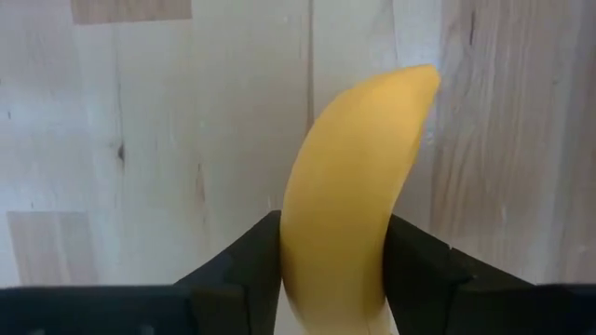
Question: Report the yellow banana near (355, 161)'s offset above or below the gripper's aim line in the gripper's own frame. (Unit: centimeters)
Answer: 2.9 centimeters up.

